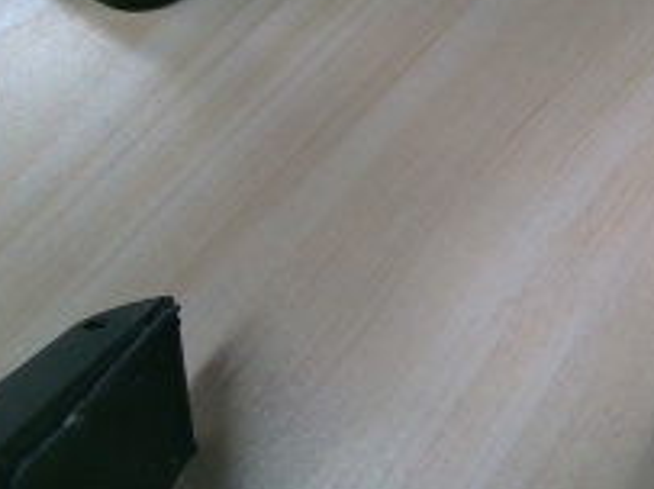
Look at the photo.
The surface at x=211, y=33 from the surface at x=455, y=159, distance?
(A) 56 mm (B) 189 mm (C) 103 mm (D) 30 mm
(A) 56 mm

How far is the surface at x=355, y=85 located from the surface at x=523, y=191?
(A) 38 mm (B) 22 mm
(A) 38 mm

Please verify whether the lens is less than 200 mm from the surface at x=455, y=159.
(A) Yes (B) No
(A) Yes

Okay, how far behind the surface at x=523, y=191 does the surface at x=211, y=33 sit?
(A) 16 mm (B) 73 mm (C) 26 mm (D) 44 mm
(C) 26 mm

Camera distance of the surface at x=430, y=91?
(A) 252 mm (B) 130 mm
(B) 130 mm

So is the surface at x=230, y=165 further from the camera than 60 mm, would you say?
(A) No (B) Yes
(B) Yes

So how far away from us is the surface at x=481, y=40 in this picture?
(A) 135 mm (B) 245 mm
(A) 135 mm

What's the distance to the surface at x=355, y=85 from the camera position?
(A) 75 mm (B) 133 mm
(B) 133 mm

